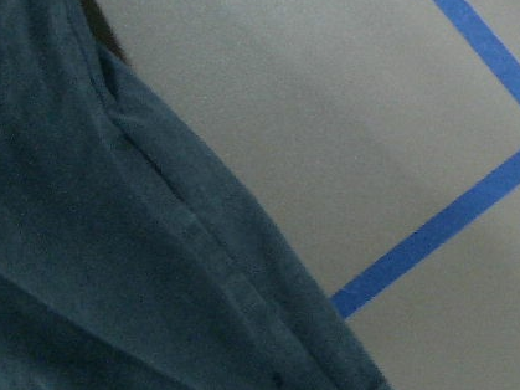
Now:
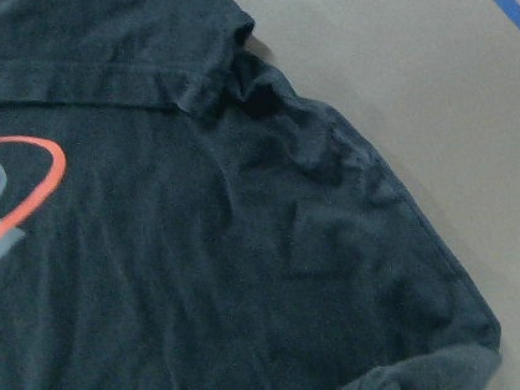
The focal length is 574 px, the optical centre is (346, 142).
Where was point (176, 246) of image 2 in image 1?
out of view
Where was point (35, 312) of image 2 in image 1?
out of view
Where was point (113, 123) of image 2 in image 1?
out of view
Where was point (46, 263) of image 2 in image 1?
out of view
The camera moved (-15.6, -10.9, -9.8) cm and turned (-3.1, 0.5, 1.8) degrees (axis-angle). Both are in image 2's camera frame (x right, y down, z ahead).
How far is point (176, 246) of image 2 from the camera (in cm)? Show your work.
Same point in image 1: out of view, so can't triangulate
Estimated depth ~ 33.4 cm
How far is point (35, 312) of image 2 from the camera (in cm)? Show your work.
Same point in image 1: out of view, so can't triangulate
Estimated depth ~ 33.2 cm
